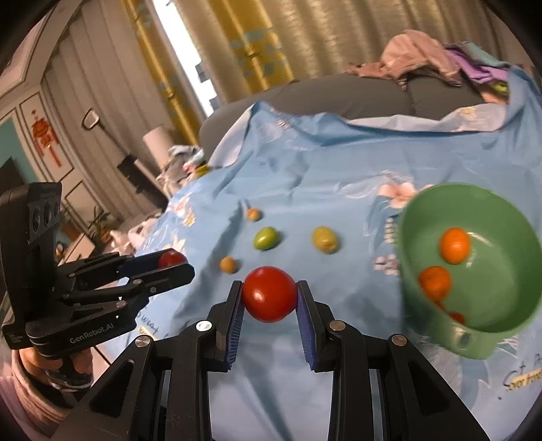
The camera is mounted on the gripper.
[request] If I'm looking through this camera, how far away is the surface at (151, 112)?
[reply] approx. 1068 mm
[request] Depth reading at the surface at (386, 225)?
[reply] approx. 243 mm
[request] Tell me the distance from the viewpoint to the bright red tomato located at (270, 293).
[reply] approx. 103 mm
